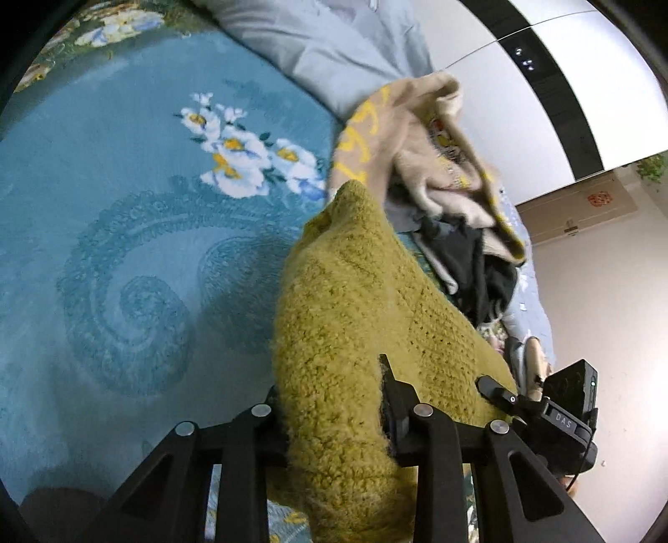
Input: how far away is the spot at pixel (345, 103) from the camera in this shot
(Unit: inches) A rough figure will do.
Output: About 15 inches from the camera.
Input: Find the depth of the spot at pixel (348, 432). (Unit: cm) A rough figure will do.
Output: Close to 7 centimetres.
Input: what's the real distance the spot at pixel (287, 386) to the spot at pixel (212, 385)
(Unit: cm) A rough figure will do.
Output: I'd say 15 centimetres.
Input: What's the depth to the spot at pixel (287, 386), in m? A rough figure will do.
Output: That's 0.08 metres.
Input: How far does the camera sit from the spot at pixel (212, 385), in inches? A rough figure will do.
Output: I'd estimate 7 inches.
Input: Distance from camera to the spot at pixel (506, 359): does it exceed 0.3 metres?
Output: Yes
